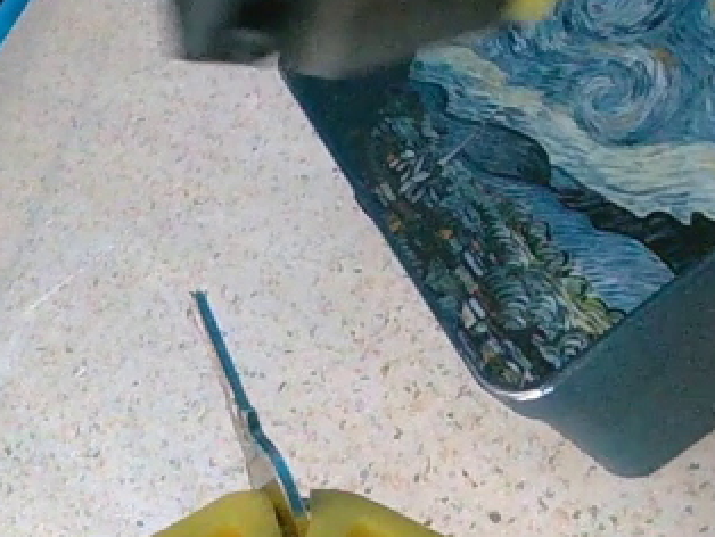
* **farther from lens, the point at (467, 517) or the dark-blue night-sky tin at pixel (691, 135):** The point at (467, 517)
* **the point at (461, 1) vs the point at (611, 337) closest:** The point at (461, 1)
* **viewer distance to the point at (597, 230):** 21.2 cm
* **dist the dark-blue night-sky tin at pixel (691, 135) to the point at (30, 51):** 54.9 cm
* **direct distance the point at (597, 230)–the point at (253, 130):** 25.3 cm
* **depth reading for the point at (30, 51):** 63.6 cm
* **closer one (the point at (253, 130), the point at (60, 53)):** The point at (253, 130)
